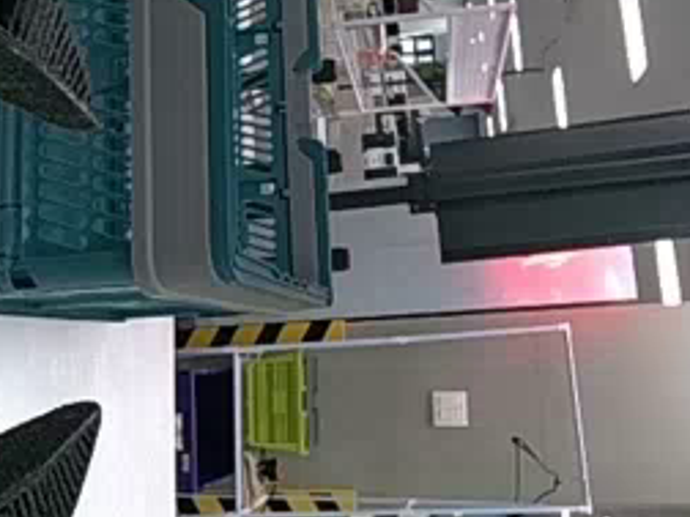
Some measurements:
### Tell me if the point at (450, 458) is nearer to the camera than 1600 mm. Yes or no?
no

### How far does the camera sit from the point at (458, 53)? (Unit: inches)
About 80.8 in from the camera.

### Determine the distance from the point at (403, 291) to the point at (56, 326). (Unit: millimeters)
About 1884 mm, straight-line.

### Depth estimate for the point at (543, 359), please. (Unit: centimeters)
The depth is 219.1 cm.

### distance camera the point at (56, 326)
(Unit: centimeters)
About 52.0 cm.

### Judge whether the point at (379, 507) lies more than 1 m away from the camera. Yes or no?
yes

